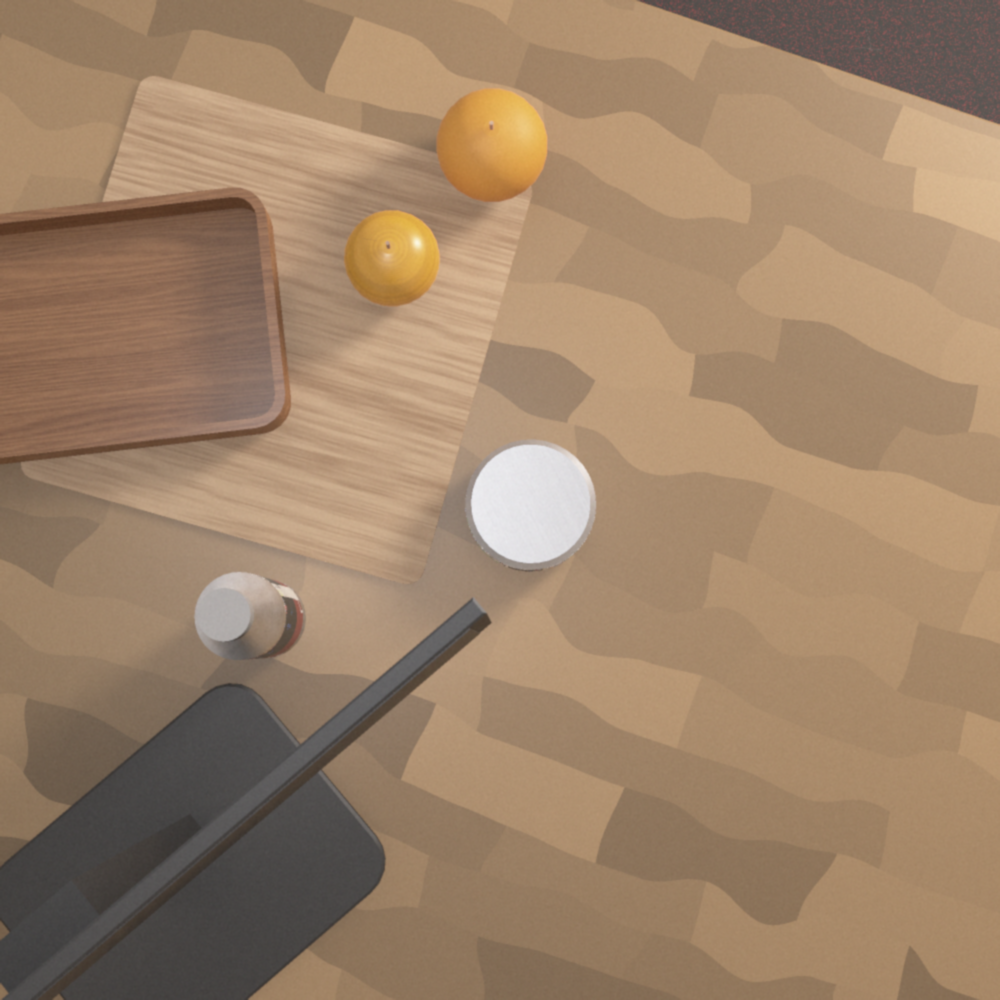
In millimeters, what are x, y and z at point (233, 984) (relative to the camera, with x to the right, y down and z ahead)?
(-172, 313, 961)

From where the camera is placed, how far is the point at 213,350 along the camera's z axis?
1.005m

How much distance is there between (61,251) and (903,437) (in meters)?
0.584

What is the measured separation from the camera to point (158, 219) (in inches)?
39.89

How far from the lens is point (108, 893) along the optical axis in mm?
733

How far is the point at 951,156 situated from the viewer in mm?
1023

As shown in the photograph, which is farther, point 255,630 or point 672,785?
point 672,785

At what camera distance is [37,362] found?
3.294 ft

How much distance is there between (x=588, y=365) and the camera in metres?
1.009

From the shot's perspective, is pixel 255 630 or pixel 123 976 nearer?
pixel 255 630

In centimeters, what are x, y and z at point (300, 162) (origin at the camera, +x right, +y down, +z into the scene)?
(-13.7, -23.1, 102.0)

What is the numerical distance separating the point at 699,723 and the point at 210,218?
0.473 meters

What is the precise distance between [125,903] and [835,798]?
560 mm

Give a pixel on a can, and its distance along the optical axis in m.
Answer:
(530, 505), 0.965 m

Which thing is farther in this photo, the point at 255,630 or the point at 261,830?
the point at 261,830

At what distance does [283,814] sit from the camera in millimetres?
971

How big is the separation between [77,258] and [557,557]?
15.12 inches

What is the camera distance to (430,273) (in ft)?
3.185
